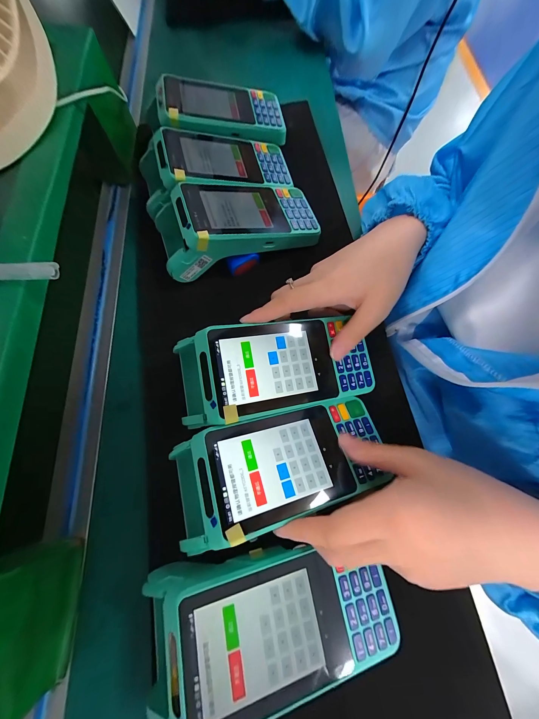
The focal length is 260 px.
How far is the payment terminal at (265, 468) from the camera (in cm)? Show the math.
Edge pixels: (179, 484), (379, 438)
True span ≈ 17.1 cm
Apparent span = √((379 - 179)² + (484 - 438)²) = 205 px
Distance = focal length × true span / apparent span = 260 × 17.1 / 205 = 21.7 cm
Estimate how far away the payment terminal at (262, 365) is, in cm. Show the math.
Edge pixels: (182, 380), (368, 355)
True span ≈ 16.8 cm
Apparent span = √((368 - 182)² + (380 - 355)²) = 188 px
Distance = focal length × true span / apparent span = 260 × 16.8 / 188 = 23.2 cm
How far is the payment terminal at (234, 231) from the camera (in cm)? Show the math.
Edge pixels: (161, 238), (304, 195)
True span ≈ 16.0 cm
Apparent span = √((304 - 161)² + (238 - 195)²) = 149 px
Distance = focal length × true span / apparent span = 260 × 16.0 / 149 = 27.9 cm
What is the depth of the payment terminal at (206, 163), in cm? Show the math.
Edge pixels: (142, 176), (279, 147)
True span ≈ 16.0 cm
Apparent span = √((279 - 142)² + (176 - 147)²) = 140 px
Distance = focal length × true span / apparent span = 260 × 16.0 / 140 = 29.7 cm
